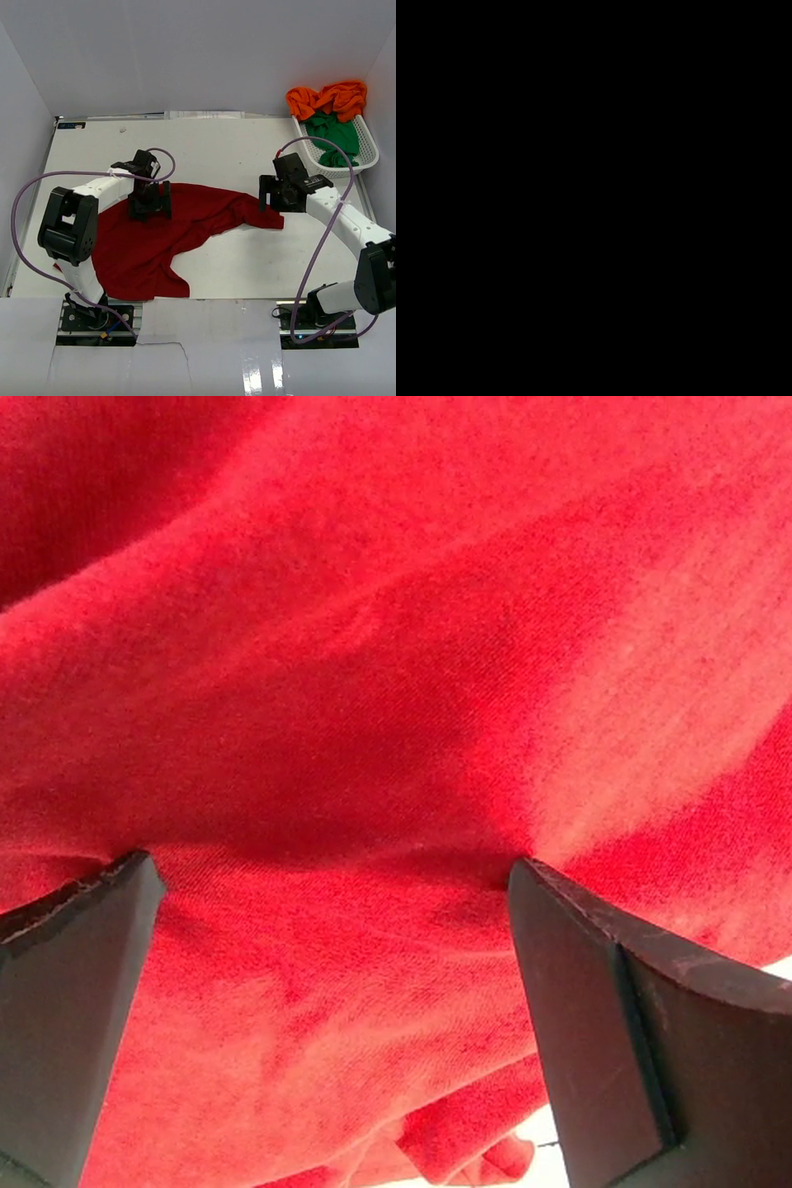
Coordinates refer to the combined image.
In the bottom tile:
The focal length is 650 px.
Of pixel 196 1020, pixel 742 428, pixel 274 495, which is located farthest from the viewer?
pixel 196 1020

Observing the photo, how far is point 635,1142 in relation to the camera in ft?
0.278

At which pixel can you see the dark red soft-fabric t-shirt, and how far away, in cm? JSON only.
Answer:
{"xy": [365, 643], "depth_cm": 11.7}

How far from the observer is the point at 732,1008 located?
6.4 centimetres

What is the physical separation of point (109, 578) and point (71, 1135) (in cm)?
9.1

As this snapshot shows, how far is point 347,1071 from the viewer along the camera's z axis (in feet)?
0.609

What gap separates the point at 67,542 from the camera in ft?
0.317

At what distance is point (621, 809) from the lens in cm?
15.4

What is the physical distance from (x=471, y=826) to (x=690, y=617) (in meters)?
0.059

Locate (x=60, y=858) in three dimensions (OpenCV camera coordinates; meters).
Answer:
(-0.068, 0.014, 0.127)

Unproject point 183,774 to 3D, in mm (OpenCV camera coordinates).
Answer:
(-40, -3, 120)

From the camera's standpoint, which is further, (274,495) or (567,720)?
(567,720)

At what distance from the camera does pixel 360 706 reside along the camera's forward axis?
124 mm

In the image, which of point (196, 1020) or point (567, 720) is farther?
point (196, 1020)

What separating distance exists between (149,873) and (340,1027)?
0.068 metres

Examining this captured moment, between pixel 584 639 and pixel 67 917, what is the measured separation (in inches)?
4.06

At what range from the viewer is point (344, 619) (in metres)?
0.111

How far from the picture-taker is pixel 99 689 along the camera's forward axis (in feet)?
0.324
